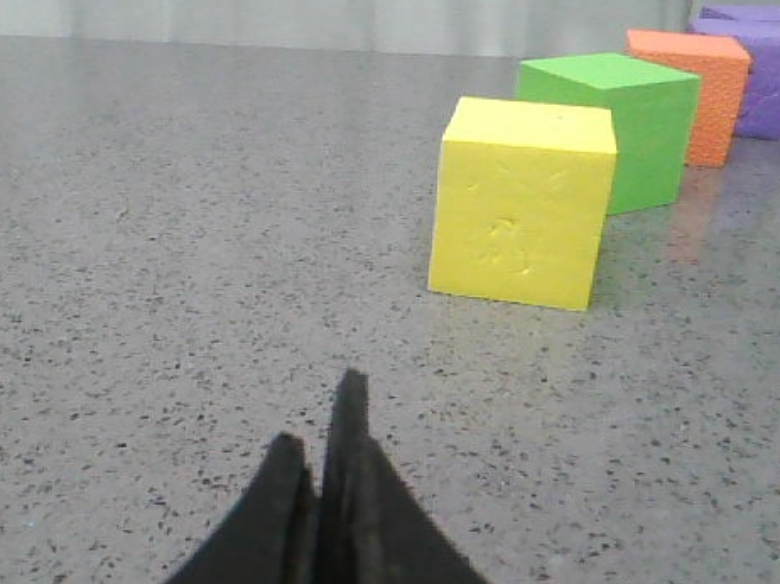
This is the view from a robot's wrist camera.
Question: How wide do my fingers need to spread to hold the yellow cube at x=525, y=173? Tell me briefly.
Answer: The width of the yellow cube at x=525, y=173 is 0.058 m.

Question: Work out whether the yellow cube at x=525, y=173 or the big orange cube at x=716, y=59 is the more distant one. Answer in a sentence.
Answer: In terms of distance to the camera, between the yellow cube at x=525, y=173 and the big orange cube at x=716, y=59 the larger belongs to the big orange cube.

